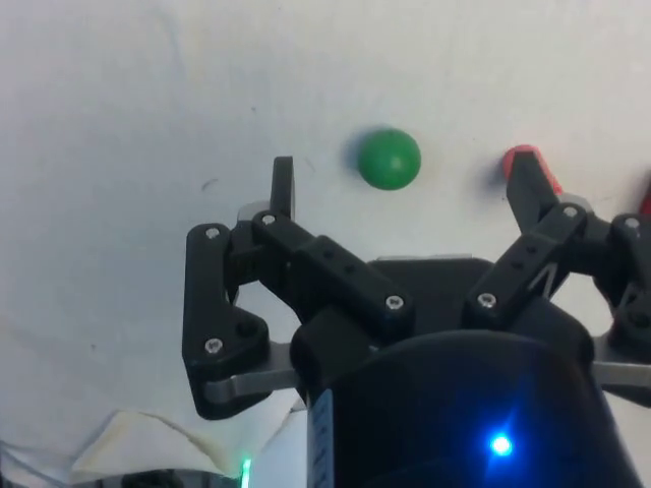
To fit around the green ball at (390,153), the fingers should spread 4.2 centimetres.
